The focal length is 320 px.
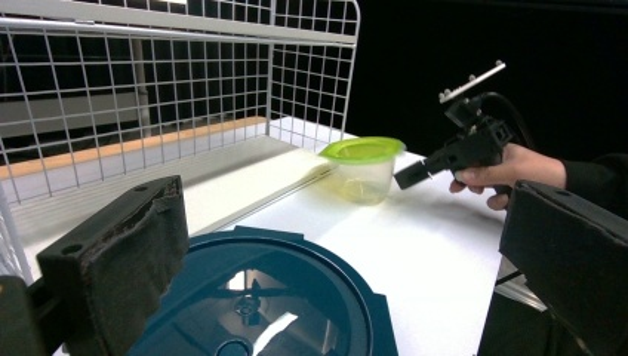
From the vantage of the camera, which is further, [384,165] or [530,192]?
[384,165]

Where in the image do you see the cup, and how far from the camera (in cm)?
[363, 168], 40.8 cm

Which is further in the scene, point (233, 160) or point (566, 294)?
point (233, 160)

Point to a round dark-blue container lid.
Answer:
(259, 295)

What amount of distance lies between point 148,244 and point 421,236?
0.34 m

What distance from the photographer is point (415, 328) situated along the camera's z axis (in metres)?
0.25

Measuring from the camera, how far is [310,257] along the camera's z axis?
20.8cm

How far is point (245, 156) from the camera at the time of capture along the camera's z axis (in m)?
0.48

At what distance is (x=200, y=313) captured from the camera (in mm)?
170

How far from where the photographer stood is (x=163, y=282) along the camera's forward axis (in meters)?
0.08

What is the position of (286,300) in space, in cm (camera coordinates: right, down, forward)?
(-1.5, 6.9, 17.9)

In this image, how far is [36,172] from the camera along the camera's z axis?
391mm

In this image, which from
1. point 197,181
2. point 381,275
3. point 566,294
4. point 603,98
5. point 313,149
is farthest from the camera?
point 603,98

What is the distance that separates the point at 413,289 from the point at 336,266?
126 mm

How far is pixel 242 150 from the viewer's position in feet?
1.64

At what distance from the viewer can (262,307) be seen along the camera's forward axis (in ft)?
0.57

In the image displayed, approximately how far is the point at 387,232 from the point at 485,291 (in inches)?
4.45

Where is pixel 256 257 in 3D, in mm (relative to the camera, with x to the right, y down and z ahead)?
(-35, 50, 201)

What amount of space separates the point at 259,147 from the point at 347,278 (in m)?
0.36
